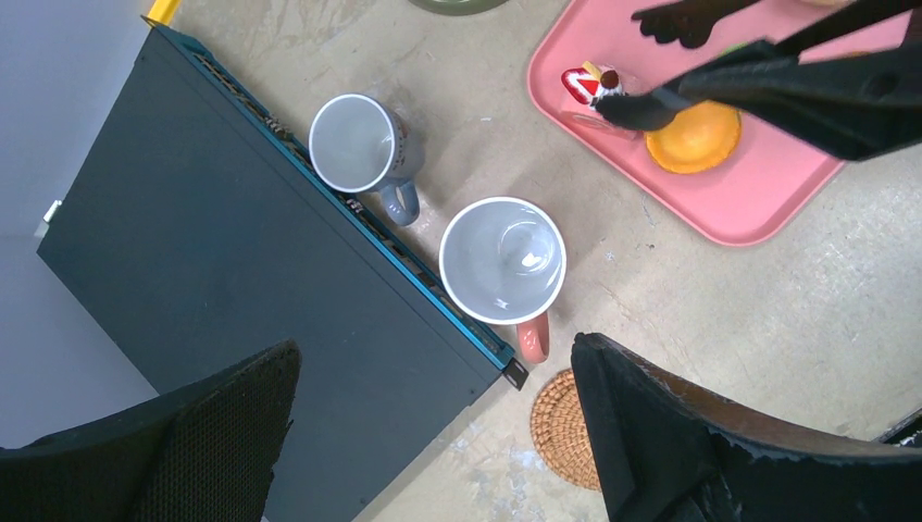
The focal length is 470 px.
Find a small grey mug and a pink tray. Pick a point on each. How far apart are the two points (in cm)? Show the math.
Small grey mug: pixel (363, 144), depth ~ 33.9 cm
Pink tray: pixel (737, 200), depth ~ 34.0 cm
Difference in the image plane ~ 27.6 cm
Depth difference = 34.0 - 33.9 = 0.1 cm
Straight-line distance = sqrt(difference in the image plane**2 + depth difference**2) = sqrt(27.6**2 + 0.1**2) = 27.6 cm
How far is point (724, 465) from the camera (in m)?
0.067
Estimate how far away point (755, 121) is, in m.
0.330
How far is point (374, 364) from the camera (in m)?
0.398
